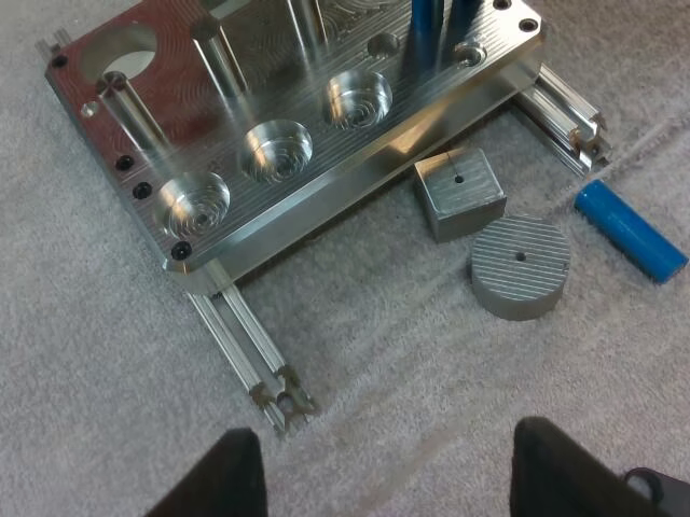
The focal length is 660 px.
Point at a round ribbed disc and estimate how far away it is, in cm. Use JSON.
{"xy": [521, 253], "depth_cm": 33.6}
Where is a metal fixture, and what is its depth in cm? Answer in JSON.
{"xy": [566, 123], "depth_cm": 37.1}
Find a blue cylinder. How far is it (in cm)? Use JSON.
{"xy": [645, 247], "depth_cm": 34.3}
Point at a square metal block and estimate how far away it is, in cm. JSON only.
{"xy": [460, 193], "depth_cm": 35.5}
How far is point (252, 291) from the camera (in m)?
0.379
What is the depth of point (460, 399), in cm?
33.6
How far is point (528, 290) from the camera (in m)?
0.328
